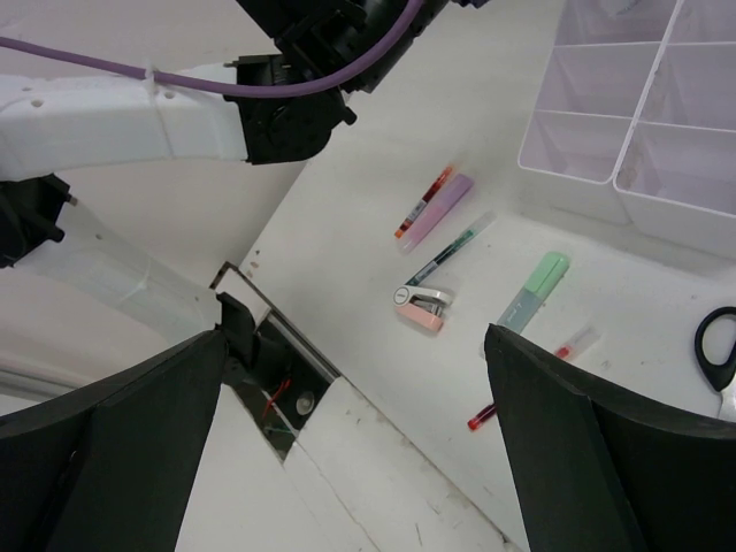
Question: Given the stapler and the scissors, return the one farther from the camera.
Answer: The stapler.

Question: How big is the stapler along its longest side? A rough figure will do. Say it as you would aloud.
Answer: Two inches.

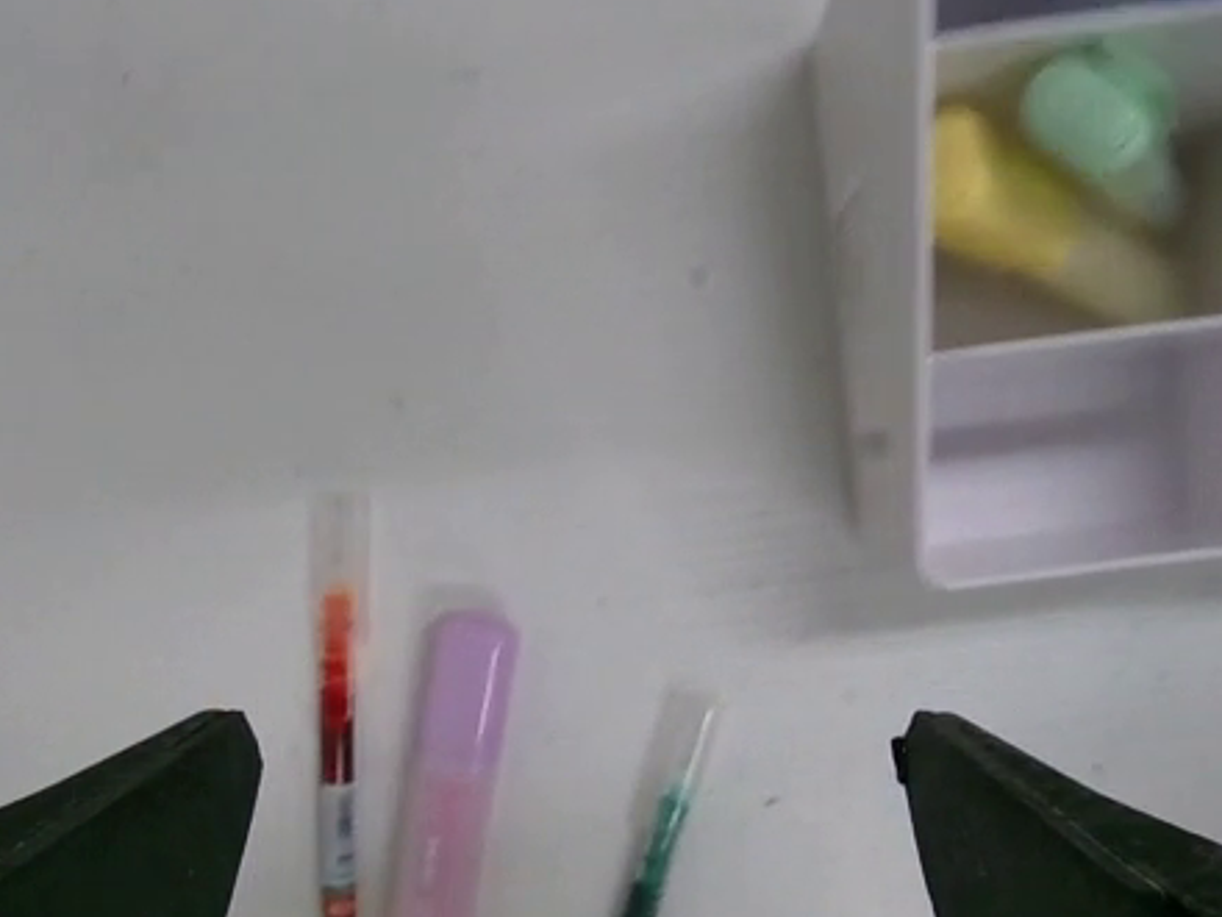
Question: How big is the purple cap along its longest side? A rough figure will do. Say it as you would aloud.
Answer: Two inches.

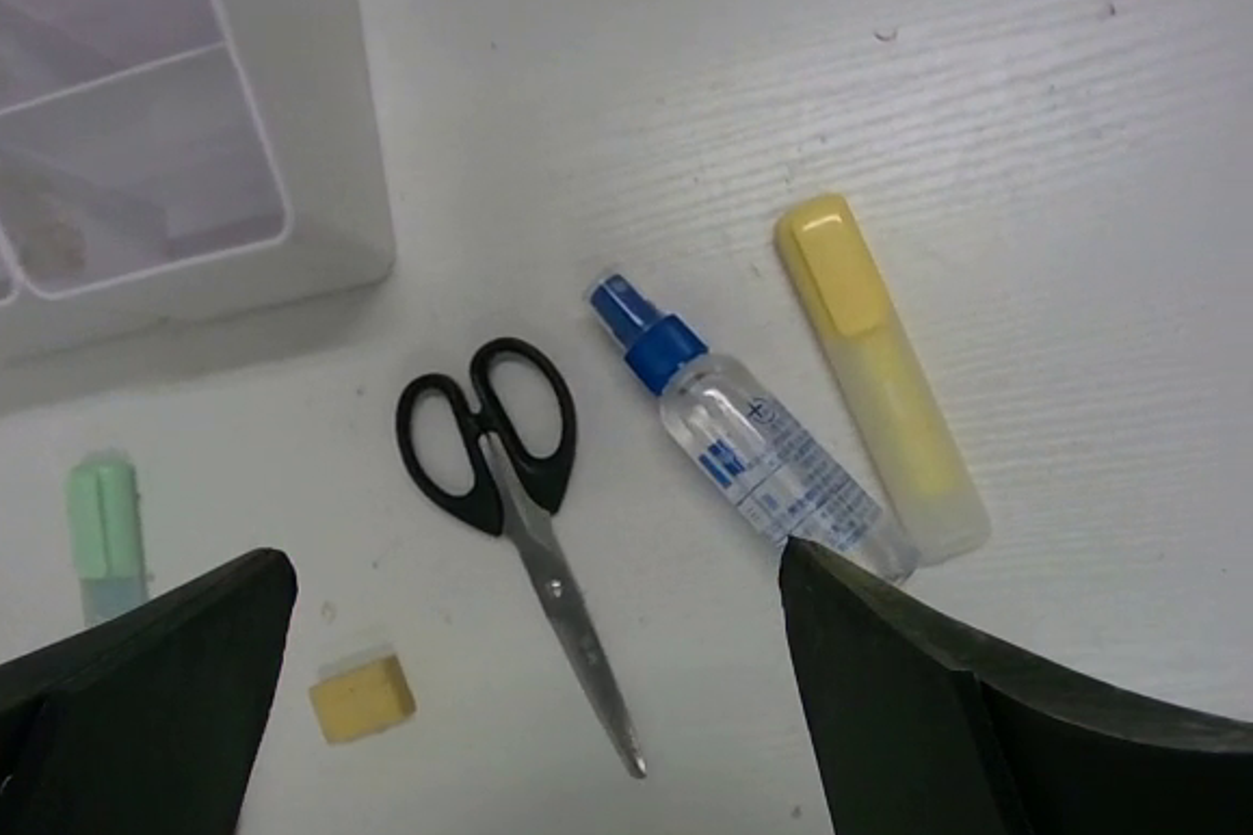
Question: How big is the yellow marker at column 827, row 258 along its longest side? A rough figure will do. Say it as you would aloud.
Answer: Five inches.

